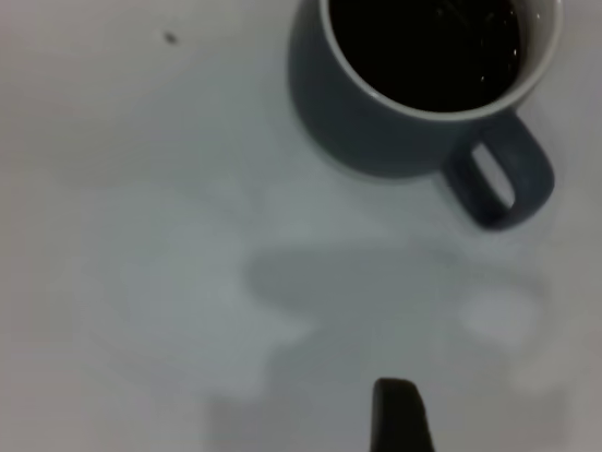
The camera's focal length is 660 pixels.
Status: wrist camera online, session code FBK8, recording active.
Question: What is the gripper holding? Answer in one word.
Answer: Nothing

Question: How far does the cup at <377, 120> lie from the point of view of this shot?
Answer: 10.0 in.

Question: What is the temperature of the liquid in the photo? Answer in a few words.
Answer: Can't tell from the photo

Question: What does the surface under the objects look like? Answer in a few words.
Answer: A smooth, pale grey surface

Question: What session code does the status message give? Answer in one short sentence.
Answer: The session code is FBK8.

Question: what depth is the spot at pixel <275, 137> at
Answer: 12.1 in.

